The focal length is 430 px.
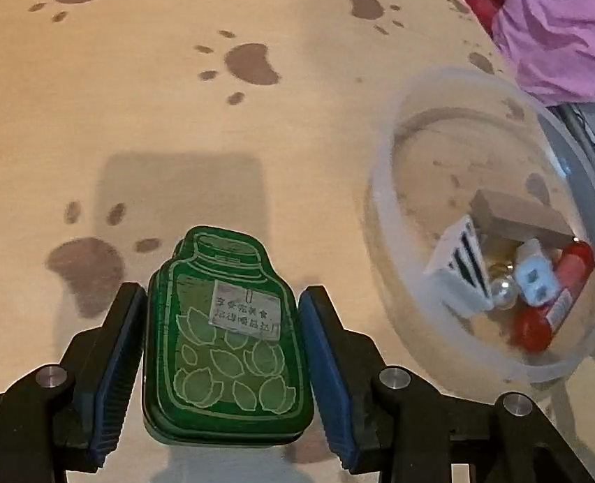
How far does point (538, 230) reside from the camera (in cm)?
26.4

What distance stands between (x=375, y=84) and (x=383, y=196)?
120mm

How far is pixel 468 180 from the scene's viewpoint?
296 millimetres

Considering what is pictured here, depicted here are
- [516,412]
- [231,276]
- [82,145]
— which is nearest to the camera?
[516,412]

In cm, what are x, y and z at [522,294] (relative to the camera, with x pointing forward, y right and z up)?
(24.5, 14.2, -3.7)

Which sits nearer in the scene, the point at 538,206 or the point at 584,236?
the point at 538,206

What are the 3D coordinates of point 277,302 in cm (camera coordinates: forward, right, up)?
(11.6, -0.5, -1.6)

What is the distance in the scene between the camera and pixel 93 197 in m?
0.219

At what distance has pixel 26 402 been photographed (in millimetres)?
65

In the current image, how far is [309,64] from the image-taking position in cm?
29.6

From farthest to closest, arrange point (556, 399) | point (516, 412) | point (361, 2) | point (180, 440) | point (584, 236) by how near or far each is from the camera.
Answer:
point (361, 2), point (584, 236), point (556, 399), point (180, 440), point (516, 412)

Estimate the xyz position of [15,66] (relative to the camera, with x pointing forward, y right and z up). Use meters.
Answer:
(0.233, -0.193, 0.118)

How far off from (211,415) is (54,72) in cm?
25.5

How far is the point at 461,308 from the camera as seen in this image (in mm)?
244

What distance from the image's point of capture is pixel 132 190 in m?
0.227

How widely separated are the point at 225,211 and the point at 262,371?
14.5 centimetres

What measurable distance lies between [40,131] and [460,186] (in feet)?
0.930

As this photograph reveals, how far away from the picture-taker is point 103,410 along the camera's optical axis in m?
0.072

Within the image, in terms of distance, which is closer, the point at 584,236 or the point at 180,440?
the point at 180,440

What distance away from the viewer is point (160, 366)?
97mm

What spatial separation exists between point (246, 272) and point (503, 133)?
29.7 centimetres

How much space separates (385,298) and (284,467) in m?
0.109

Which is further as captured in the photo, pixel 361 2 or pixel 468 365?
pixel 361 2
